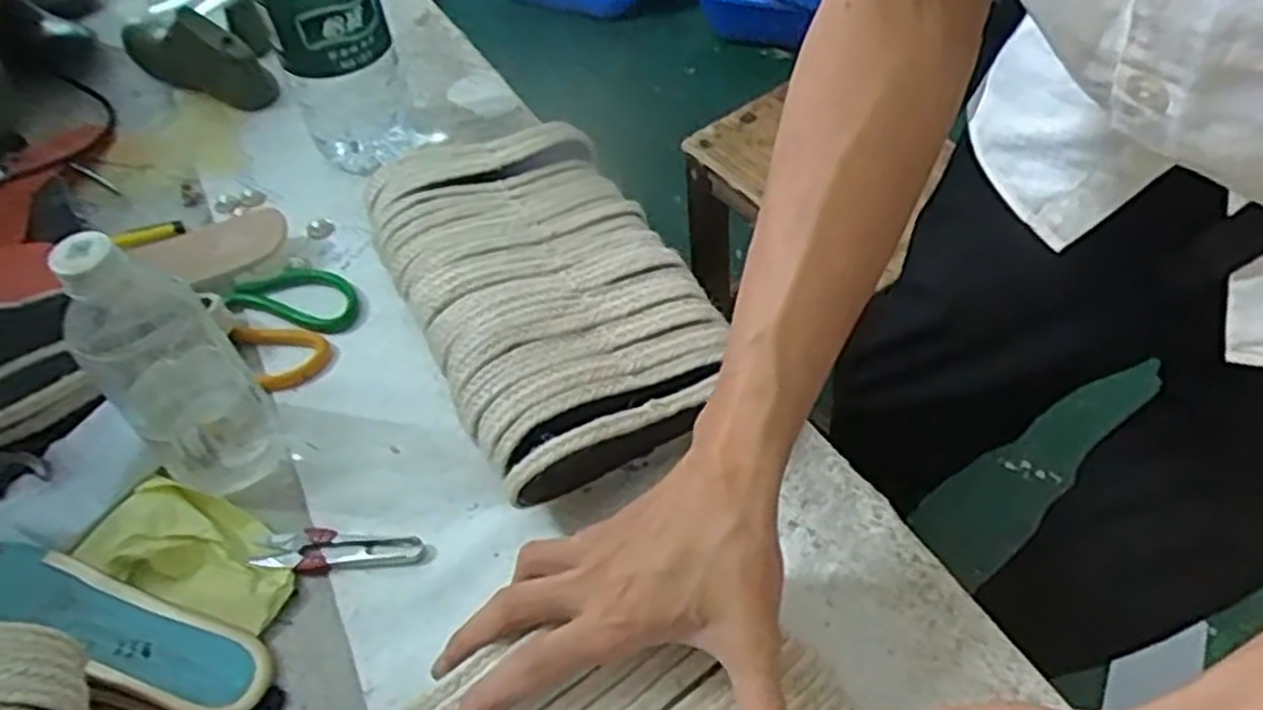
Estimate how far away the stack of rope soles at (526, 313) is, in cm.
57.6
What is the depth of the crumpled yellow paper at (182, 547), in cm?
50.7
